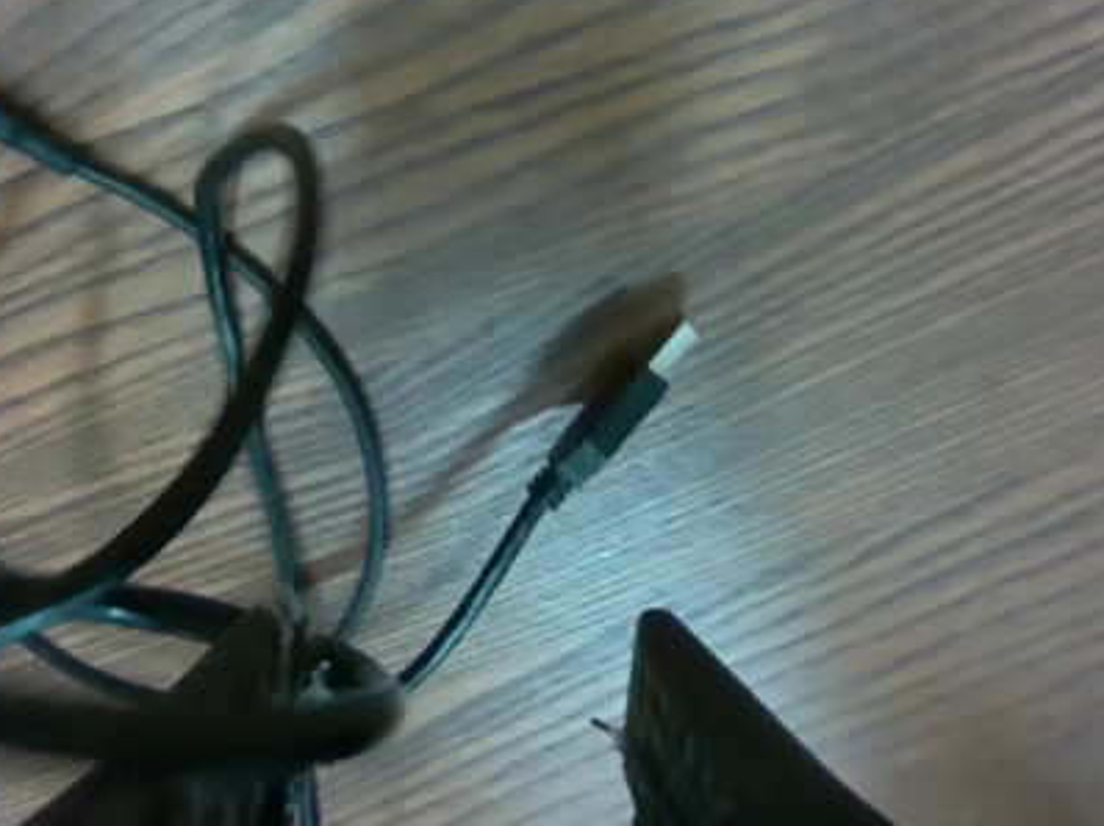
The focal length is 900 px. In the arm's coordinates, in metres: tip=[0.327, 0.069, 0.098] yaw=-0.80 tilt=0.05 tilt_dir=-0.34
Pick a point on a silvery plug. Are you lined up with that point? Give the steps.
Silvery plug: pixel (639, 394)
Going straight down, the gripper lands at: (469, 288)
Offset right in the picture ~ 0.037 m
Offset up in the picture ~ -0.024 m
Picture right, in the arm's axes = (cos(yaw), sin(yaw)) = (cos(-0.80), sin(-0.80)) = (0.697, -0.717)
Picture up, in the arm's axes = (-sin(yaw), cos(yaw)) = (0.717, 0.697)
Move = offset right * picture right + offset up * picture up = 0.037 * (0.697, -0.717) + (-0.024) * (0.717, 0.697) = (0.009, -0.043) m
New position = tip + move = (0.327, 0.069) + (0.009, -0.043) = (0.336, 0.026) m
Length of the move = sqrt(0.009**2 + (-0.043)**2) = 0.044 m
Lined up (within 0.02 m)? 0.044 >= 0.02, so no
